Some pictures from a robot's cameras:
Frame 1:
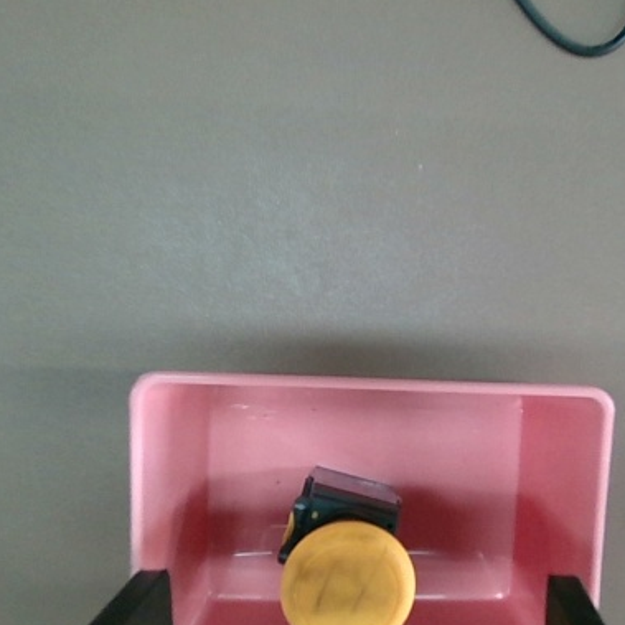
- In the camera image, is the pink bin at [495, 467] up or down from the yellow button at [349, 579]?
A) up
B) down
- A
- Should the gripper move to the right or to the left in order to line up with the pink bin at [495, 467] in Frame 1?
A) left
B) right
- B
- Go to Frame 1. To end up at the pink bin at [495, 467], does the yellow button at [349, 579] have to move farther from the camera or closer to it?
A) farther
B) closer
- A
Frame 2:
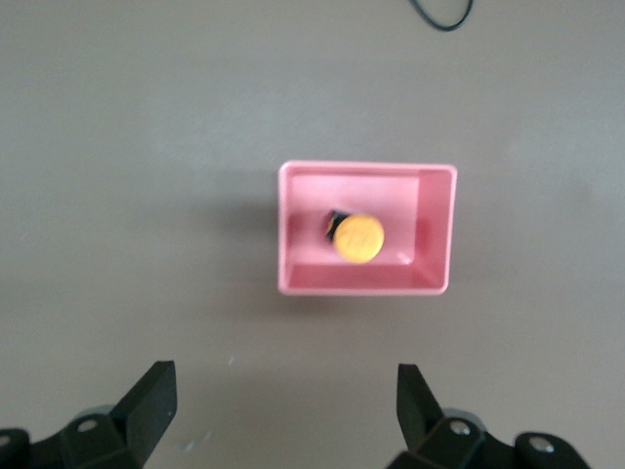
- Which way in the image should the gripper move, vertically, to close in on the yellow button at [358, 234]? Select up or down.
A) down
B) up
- B
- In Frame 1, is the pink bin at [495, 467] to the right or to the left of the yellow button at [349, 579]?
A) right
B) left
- A
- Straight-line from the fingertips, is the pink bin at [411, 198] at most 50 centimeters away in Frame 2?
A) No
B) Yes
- B
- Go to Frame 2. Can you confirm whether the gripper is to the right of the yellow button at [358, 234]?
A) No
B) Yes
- A
